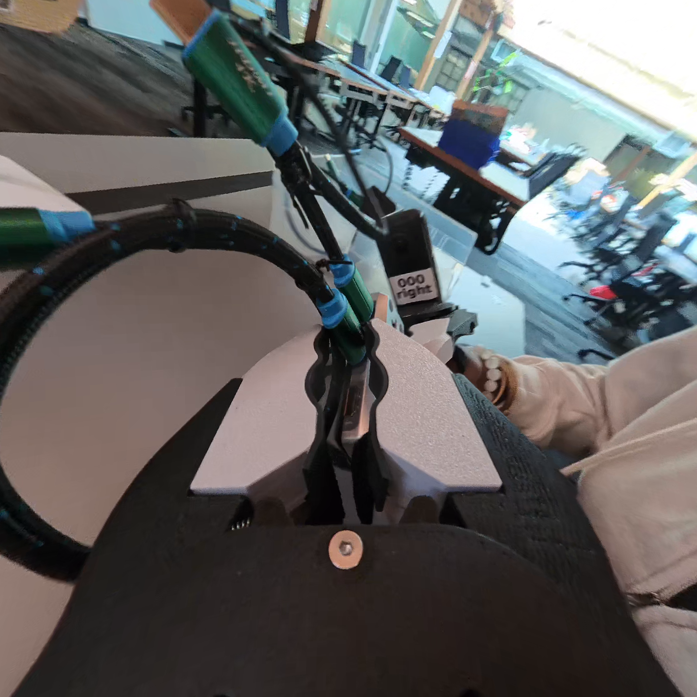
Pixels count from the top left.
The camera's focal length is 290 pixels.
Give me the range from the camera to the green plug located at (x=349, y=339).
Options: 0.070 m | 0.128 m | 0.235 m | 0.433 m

0.128 m

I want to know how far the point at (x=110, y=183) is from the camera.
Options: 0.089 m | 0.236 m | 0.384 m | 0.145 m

0.384 m

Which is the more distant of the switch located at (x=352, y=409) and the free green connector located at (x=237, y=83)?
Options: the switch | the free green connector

the switch

